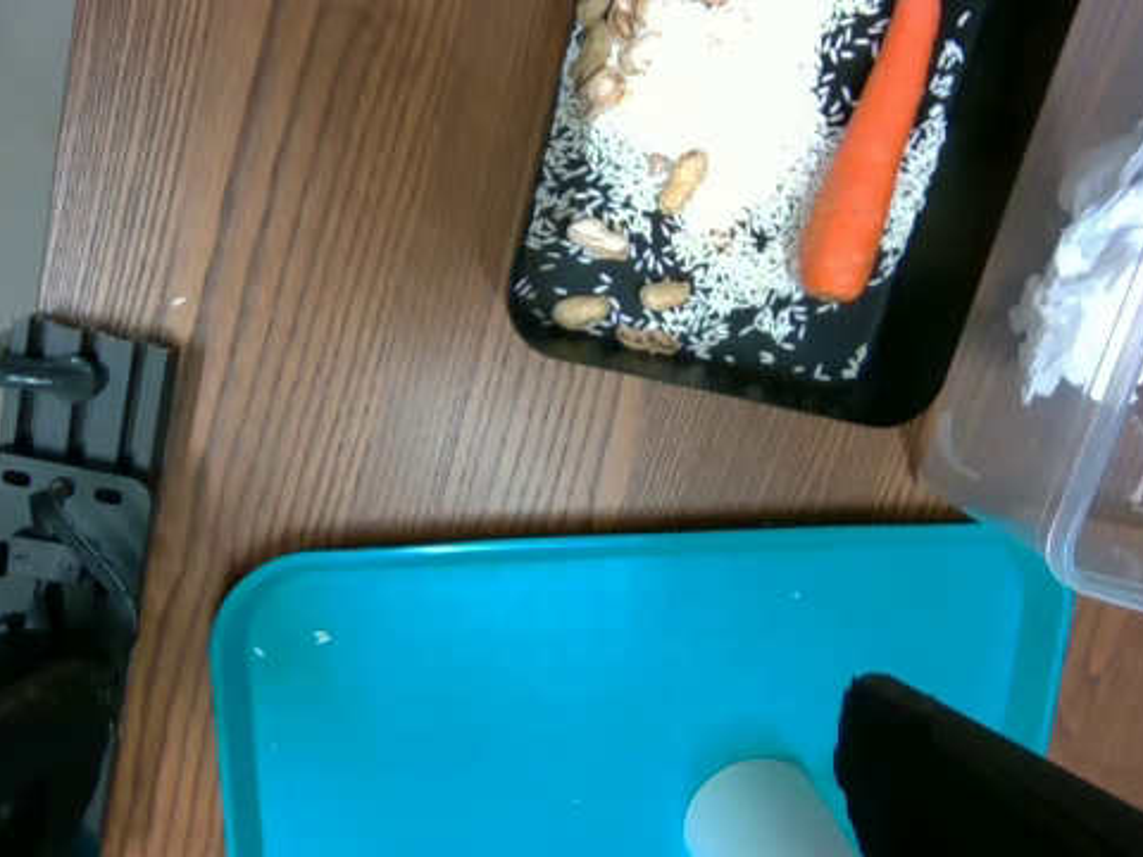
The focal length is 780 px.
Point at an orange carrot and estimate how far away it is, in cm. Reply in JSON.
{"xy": [844, 229], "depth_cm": 31.0}
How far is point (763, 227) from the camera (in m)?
0.33
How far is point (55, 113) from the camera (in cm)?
102.1
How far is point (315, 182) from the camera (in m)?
0.31
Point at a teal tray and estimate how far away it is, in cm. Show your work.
Location: (489, 698)
Endpoints: (217, 713), (1057, 680)
Size in pixels = √((1057 − 217)² + (713 − 680)²) = 841 px
Real size ≈ 41.6 cm
Depth = focal length × real size ÷ size in pixels = 780 × 41.6 ÷ 841 = 38.6 cm
